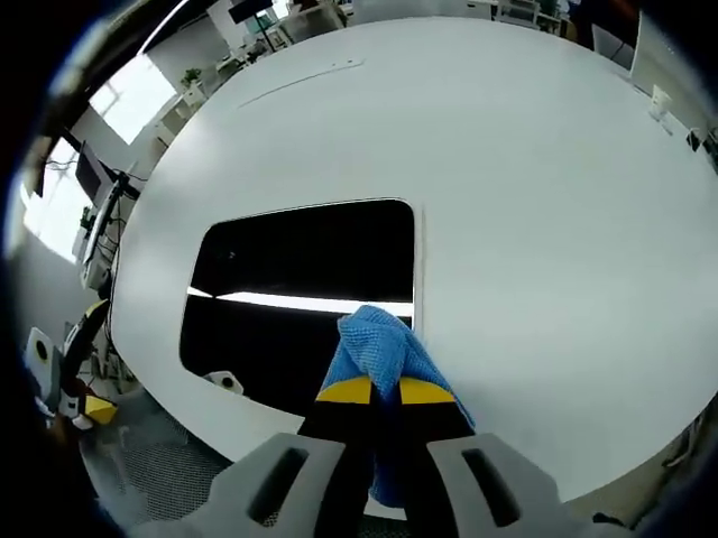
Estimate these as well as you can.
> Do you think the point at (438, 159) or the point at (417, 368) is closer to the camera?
The point at (417, 368)
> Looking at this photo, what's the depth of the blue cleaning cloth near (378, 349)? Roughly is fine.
Approx. 9 cm
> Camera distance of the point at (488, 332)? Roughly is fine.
Approx. 13 cm
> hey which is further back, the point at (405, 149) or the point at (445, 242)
The point at (405, 149)
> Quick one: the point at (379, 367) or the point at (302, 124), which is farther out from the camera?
The point at (302, 124)
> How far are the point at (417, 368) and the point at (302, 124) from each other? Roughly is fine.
Approx. 30 cm
